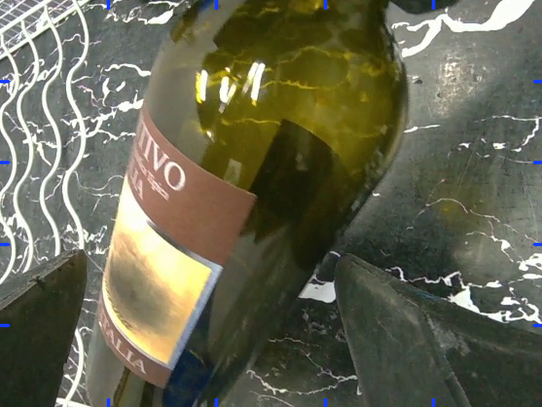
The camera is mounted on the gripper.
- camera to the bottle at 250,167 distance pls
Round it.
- 0.10 metres
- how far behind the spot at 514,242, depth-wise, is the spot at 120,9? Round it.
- 0.16 metres
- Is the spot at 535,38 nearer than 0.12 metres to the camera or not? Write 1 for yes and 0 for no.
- 0
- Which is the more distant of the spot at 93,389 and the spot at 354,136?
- the spot at 93,389
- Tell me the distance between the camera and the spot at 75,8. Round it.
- 0.38 metres
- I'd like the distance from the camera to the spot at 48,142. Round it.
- 0.39 metres
